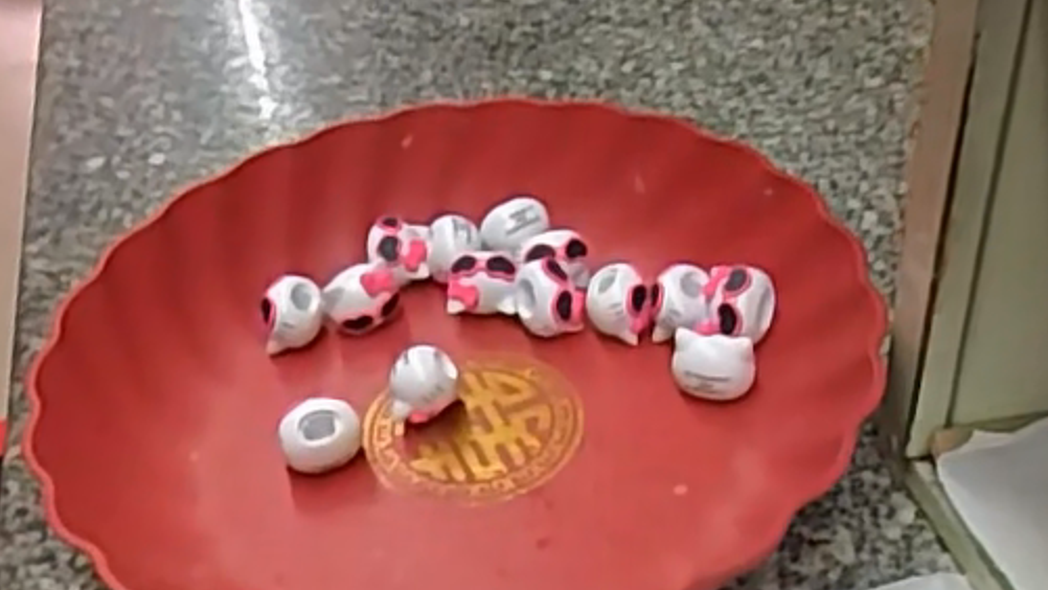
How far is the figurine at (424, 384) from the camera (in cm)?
38.5
